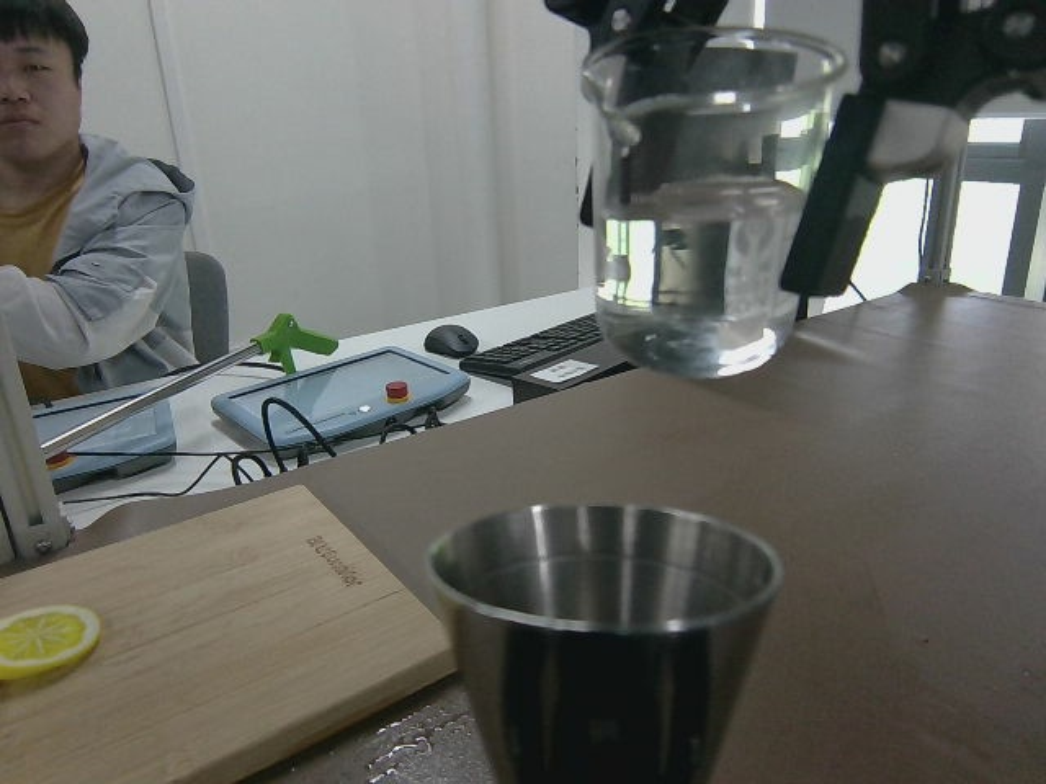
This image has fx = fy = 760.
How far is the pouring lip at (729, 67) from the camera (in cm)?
14.1
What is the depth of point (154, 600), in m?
0.454
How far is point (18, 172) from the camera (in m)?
1.164
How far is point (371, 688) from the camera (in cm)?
38.0
